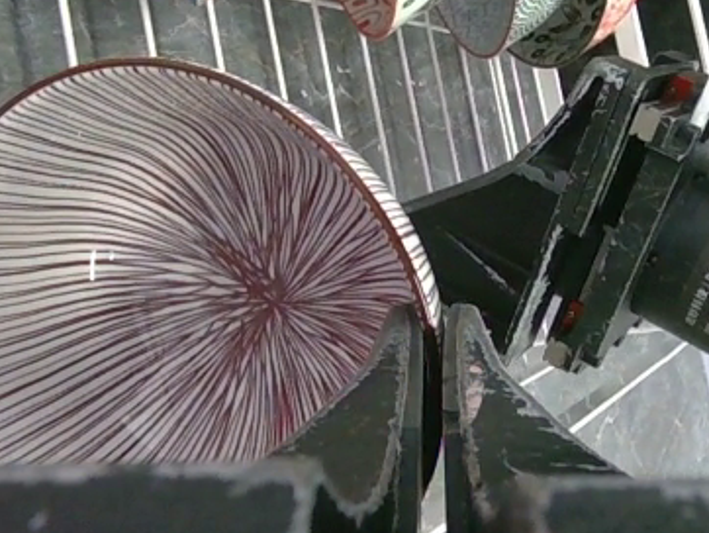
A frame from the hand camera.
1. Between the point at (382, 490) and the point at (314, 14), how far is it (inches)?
12.8 inches
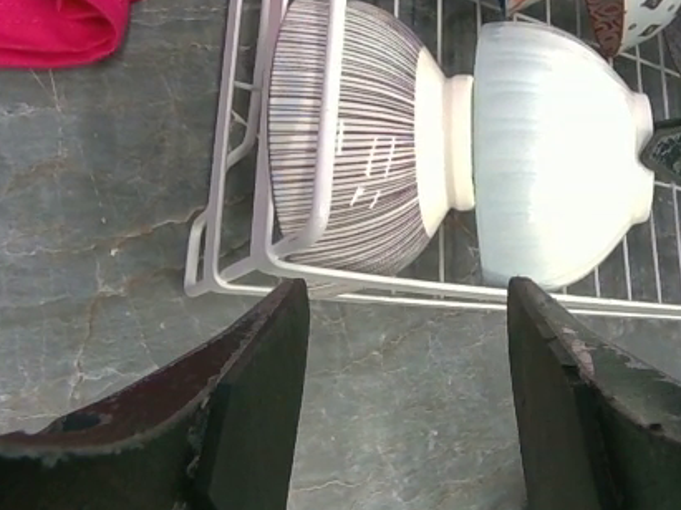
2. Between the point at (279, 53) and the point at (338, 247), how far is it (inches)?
2.5 inches
